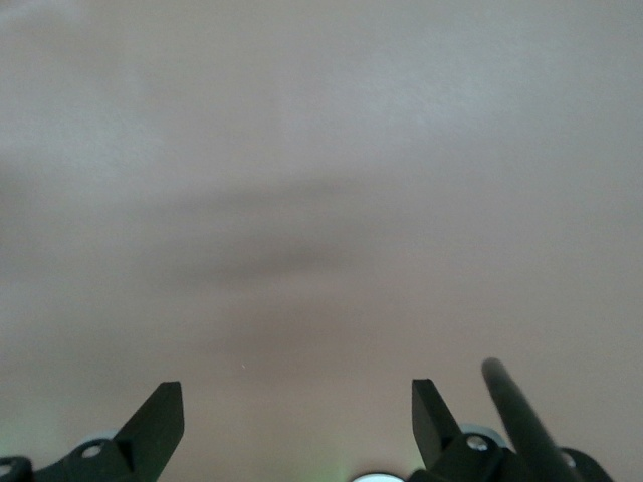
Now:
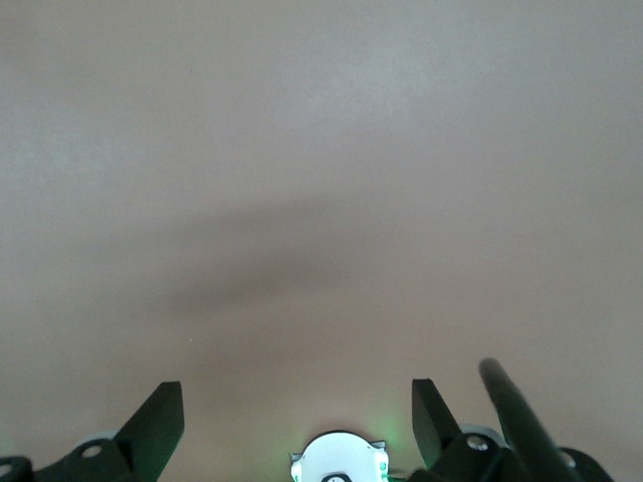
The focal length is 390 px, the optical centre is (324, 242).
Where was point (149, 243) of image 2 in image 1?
[211, 269]
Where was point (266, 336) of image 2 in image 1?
[319, 372]
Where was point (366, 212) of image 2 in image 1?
[436, 257]
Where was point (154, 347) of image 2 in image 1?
[205, 370]
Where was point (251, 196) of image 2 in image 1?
[319, 231]
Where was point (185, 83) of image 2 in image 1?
[263, 114]
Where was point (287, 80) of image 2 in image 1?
[368, 118]
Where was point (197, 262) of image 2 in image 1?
[257, 292]
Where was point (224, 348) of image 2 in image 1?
[275, 379]
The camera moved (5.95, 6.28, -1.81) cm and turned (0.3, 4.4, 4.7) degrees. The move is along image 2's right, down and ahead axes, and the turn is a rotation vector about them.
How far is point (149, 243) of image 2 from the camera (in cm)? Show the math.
In image 1: (211, 269)
Lens distortion: small
Without the rotation = (211, 269) rotated by (-0.3, -4.4, -4.7) degrees = (180, 282)
Parallax in y = 282 − 243 = 39 px
Pixels from centre = 282 − 242 = 40 px
Depth = (focal length × move down − pixels from centre × move ahead) / parallax = (390 × 6.28 − 40 × (-1.81)) / 39 = (2449.2 − (-72.4)) / 39 = 2521.6 / 39 = 64.7 cm
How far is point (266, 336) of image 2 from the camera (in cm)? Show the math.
In image 1: (319, 372)
Lens distortion: small
Without the rotation = (319, 372) rotated by (-0.3, -4.4, -4.7) degrees = (300, 376)
Parallax in y = 376 − 336 = 40 px
Pixels from centre = 376 − 242 = 134 px
Depth = (focal length × move down − pixels from centre × move ahead) / parallax = (390 × 6.28 − 134 × (-1.81)) / 40 = (2449.2 − (-242.54)) / 40 = 2691.74 / 40 = 67.3 cm
